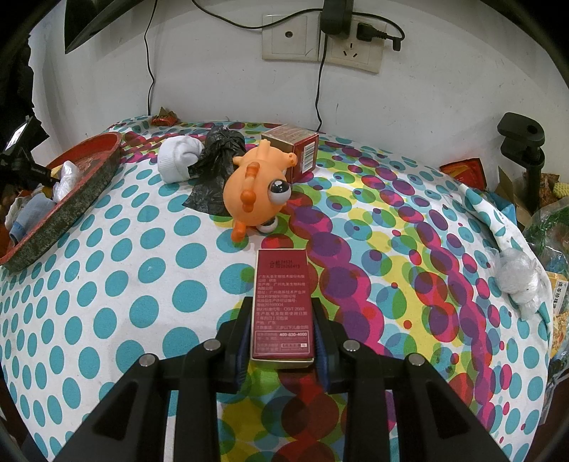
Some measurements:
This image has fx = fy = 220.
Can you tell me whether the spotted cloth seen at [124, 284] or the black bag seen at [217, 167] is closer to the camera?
That would be the spotted cloth.
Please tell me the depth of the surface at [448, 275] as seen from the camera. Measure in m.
0.143 m, roughly.
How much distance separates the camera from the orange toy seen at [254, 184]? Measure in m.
It's roughly 0.131 m from the lens.
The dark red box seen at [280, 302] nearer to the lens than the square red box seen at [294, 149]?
yep
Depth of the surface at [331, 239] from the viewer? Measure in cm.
I'd estimate 16.6 cm.
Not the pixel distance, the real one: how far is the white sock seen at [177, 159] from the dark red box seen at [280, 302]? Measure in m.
About 0.169 m, straight-line.
